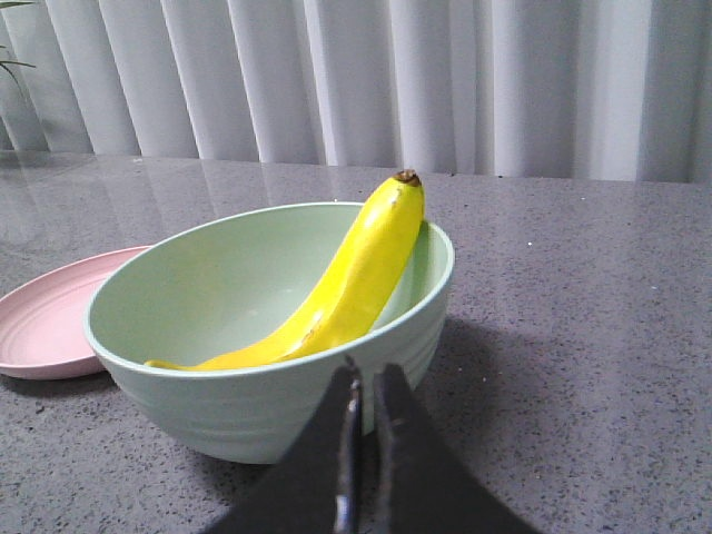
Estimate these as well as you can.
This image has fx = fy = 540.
What is the distance between the camera and the pale grey-white curtain located at (445, 79)? Report lengths in mm.
694
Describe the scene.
A pale green bowl holding a yellow banana sits on a speckled grey surface, with a pink plate partly behind it on the left. A pale, pleated backdrop runs along the back. The dark, blurry tips of a gripper show at the bottom.
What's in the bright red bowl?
The bowl is pale green, not bright red, and it holds a yellow banana.
Looking at this photo, is the surface at (444, 35) or the surface at (672, 374) farther from where the picture was taken?
surface at (444, 35)
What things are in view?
Bowl, banana, pink plate, speckled grey surface, pale pleated backdrop, dark gripper
